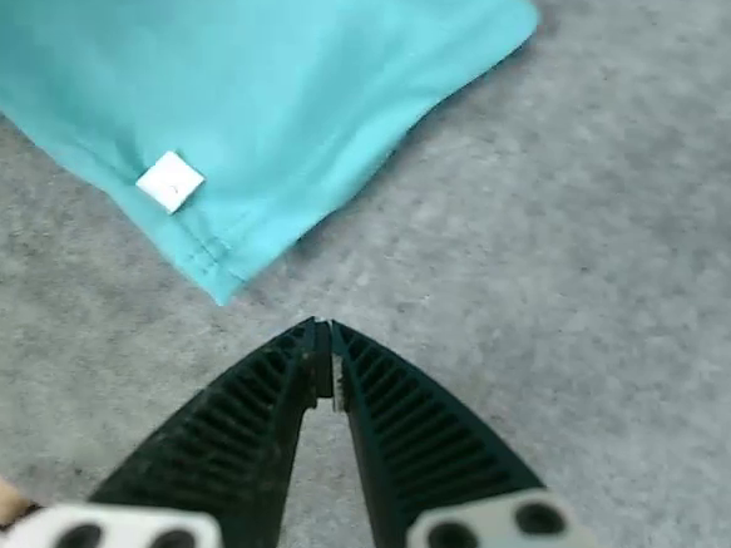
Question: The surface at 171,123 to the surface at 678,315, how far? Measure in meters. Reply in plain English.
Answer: Straight-line distance, the surface at 171,123 to the surface at 678,315: 0.212 meters.

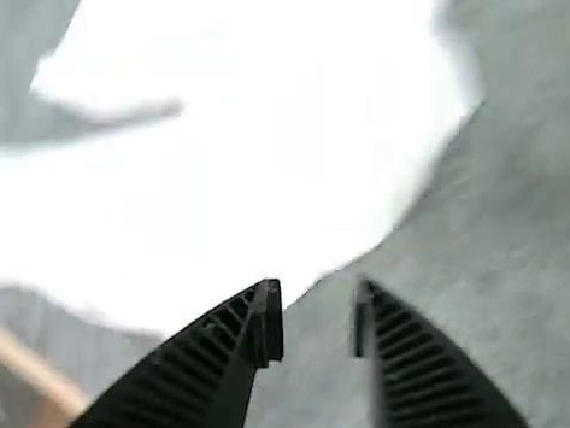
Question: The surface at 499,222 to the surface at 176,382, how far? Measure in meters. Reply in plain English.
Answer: Straight-line distance, the surface at 499,222 to the surface at 176,382: 0.165 meters.

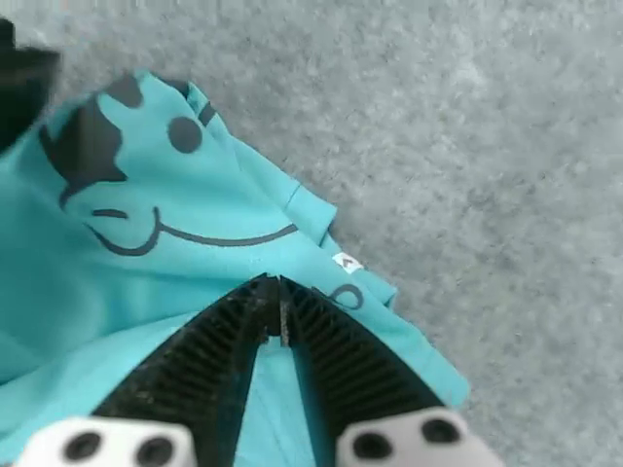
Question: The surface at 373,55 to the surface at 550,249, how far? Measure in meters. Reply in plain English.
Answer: Straight-line distance, the surface at 373,55 to the surface at 550,249: 0.122 meters.

